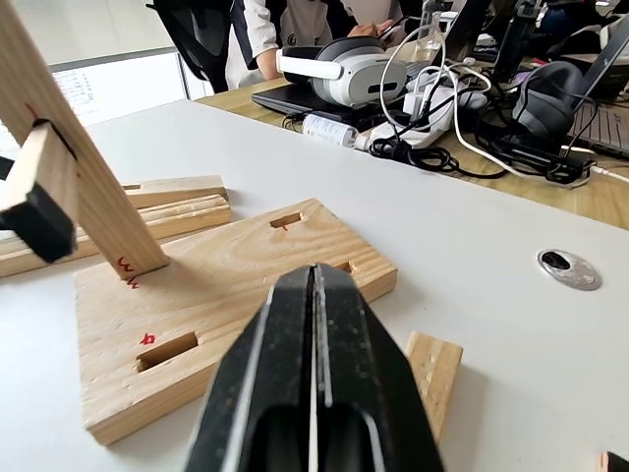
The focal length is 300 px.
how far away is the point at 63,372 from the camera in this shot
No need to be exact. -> Approximately 0.21m.
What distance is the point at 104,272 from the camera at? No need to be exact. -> Approximately 0.23m.
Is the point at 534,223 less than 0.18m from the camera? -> No.
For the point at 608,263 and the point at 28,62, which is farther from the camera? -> The point at 608,263.
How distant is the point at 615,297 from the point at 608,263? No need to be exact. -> Approximately 0.05m.
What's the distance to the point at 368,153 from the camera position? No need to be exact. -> Approximately 0.49m.
